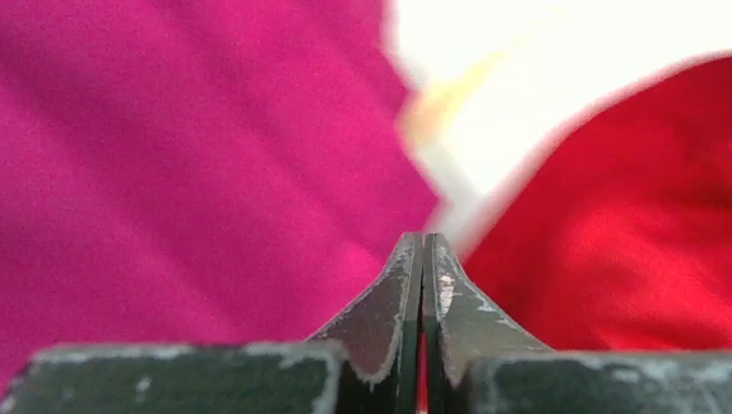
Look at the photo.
How far away does point [670, 50] sit from the point where this was shot? Measure in centimetres. Its depth is about 43.9 centimeters.
How far away does point [277, 199] sit from the point where this was shot? Measure in centimetres. Its depth is about 25.9 centimeters.
How far away does point [392, 63] sit from the point where this was shot? Measure in centimetres. Its depth is about 36.9 centimeters.
How far away does point [7, 98] sit from the point where this was shot? Measure in centimetres. Its depth is about 16.9 centimeters.
How far away does point [117, 268] sit from the point where this was shot? Measure in centimetres. Its depth is about 19.7 centimeters.
How far away does point [43, 214] sit from the point where this was shot? Measure in centimetres. Its depth is about 17.8 centimeters.
What depth would a depth sensor at the camera report for point [152, 298]? Measure in centimetres. Somewhere near 20.7 centimeters.
How far is it from point [117, 268] over to point [7, 98]? Measure in centimetres. approx 6.2 centimeters
